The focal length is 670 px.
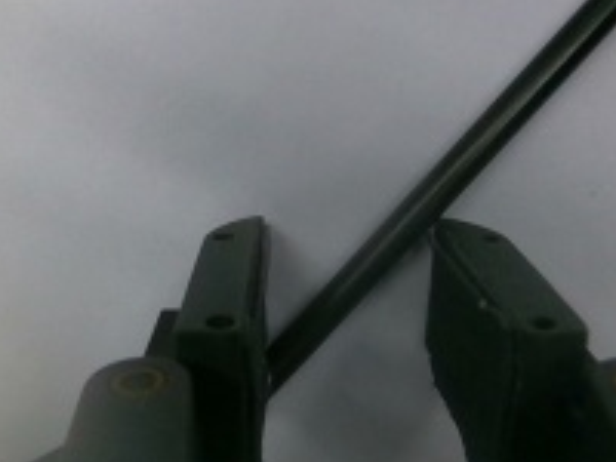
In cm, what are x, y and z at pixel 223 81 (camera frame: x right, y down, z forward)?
(-1.3, -2.3, 10.3)

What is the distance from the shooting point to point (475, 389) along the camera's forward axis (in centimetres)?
7.5

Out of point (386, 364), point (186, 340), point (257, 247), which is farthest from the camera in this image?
point (386, 364)

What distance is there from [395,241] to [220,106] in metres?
0.035

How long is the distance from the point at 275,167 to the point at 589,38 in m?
0.051

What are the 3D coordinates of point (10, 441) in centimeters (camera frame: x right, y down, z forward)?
(-5.2, 3.7, 11.4)

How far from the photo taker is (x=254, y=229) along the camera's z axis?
0.333ft

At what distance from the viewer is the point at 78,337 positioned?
0.363 feet

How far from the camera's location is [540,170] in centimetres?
10.4

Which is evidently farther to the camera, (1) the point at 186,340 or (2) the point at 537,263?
(2) the point at 537,263

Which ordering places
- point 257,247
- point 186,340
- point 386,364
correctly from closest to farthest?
point 186,340 < point 257,247 < point 386,364

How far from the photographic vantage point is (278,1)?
0.332ft

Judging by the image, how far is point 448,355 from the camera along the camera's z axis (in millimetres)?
83

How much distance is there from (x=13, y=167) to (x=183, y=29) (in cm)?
3.5

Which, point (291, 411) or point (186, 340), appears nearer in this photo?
point (186, 340)

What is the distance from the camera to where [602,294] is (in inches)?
4.20

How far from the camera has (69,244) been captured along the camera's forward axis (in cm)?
10.8

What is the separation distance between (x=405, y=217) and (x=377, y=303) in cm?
1.5

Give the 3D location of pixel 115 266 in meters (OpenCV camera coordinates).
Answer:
(-0.032, 0.006, 0.108)

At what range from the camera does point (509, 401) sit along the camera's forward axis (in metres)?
0.067

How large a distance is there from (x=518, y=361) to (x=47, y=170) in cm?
7.8

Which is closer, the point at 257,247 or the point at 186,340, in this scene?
the point at 186,340
